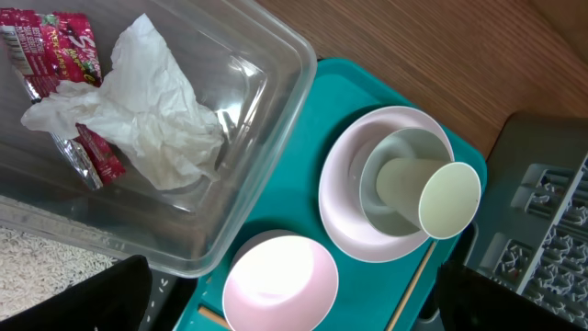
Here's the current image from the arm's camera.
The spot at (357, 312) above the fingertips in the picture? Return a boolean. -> false
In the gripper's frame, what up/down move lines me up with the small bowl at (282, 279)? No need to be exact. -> 190 mm down
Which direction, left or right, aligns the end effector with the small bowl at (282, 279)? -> left
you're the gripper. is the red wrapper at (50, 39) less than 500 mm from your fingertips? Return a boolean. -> true
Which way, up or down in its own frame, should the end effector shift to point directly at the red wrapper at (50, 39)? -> up
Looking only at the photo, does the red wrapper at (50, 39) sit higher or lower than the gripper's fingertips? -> higher
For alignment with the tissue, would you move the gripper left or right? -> left
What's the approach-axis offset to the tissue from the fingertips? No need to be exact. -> 164 mm
